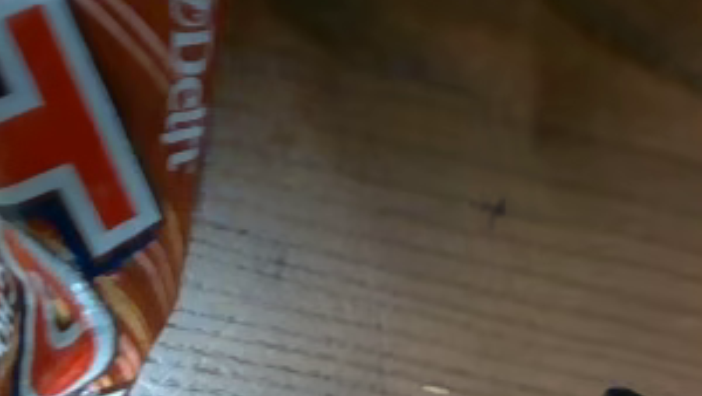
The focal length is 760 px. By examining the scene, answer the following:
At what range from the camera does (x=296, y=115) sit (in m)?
0.125

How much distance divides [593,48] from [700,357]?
6.5 centimetres

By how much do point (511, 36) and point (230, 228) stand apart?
56 mm

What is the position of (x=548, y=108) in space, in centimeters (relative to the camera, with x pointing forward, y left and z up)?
(13.4, -3.3, 1.5)

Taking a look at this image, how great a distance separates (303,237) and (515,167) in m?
0.038

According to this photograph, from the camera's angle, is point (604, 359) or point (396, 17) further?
point (604, 359)

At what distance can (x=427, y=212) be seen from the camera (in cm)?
13.5

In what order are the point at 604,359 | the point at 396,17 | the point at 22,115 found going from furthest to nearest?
the point at 604,359, the point at 396,17, the point at 22,115

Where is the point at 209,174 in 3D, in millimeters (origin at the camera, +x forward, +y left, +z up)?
(125, 24, 4)

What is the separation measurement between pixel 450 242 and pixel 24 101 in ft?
0.256

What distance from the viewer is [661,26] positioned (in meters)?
0.134

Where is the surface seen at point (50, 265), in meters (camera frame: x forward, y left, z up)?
(0.093, 0.039, -0.009)

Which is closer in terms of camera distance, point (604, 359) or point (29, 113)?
point (29, 113)

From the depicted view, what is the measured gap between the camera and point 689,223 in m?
0.146

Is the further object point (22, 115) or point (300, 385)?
point (300, 385)

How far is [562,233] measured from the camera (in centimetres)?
14.1

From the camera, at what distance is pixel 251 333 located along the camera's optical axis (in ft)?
0.442

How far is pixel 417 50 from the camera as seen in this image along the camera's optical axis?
0.126m

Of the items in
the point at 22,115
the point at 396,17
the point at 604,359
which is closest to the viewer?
the point at 22,115

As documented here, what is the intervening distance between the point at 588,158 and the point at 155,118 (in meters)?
0.078

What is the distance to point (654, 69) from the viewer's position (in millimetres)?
136

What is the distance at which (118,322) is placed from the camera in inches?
3.88
